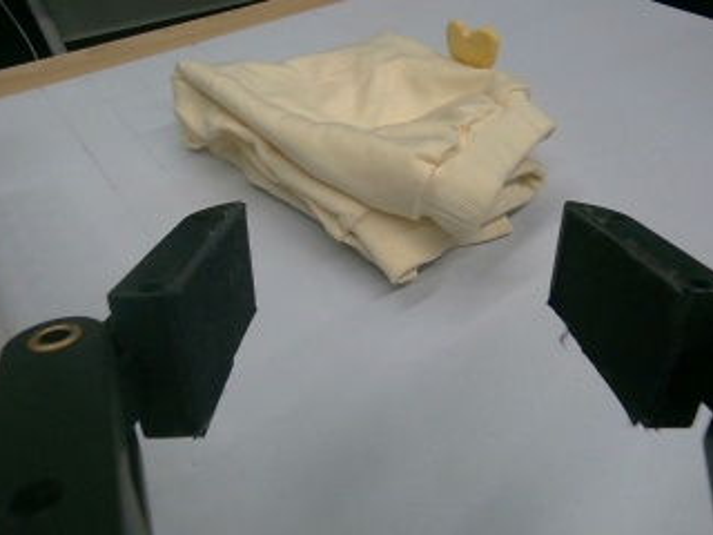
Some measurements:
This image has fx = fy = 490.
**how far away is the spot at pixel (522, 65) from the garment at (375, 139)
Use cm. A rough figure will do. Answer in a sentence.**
A straight line from the garment at (375, 139) to the spot at pixel (522, 65) would be 23 centimeters long.

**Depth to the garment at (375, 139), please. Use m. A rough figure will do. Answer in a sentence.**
From the lens, the garment at (375, 139) is about 0.21 meters away.

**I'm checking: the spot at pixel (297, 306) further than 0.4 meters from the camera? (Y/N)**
N

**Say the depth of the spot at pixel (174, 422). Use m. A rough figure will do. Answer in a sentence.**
The distance from the camera to the spot at pixel (174, 422) is 0.08 meters.

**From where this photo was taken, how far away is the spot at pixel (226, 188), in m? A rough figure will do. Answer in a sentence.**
The camera sees the spot at pixel (226, 188) at a depth of 0.28 meters.

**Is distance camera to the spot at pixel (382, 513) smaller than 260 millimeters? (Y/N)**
Y

